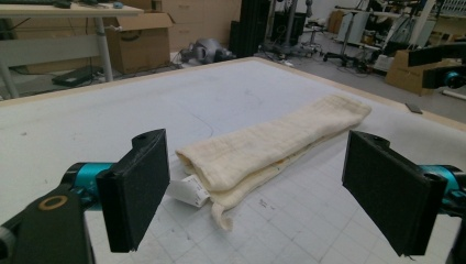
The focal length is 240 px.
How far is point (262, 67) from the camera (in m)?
0.600
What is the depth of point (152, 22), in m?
2.181
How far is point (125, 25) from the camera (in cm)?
202.6
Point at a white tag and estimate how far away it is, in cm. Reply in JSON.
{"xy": [187, 189], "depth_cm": 19.4}
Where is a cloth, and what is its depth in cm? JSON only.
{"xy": [235, 160], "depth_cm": 24.7}
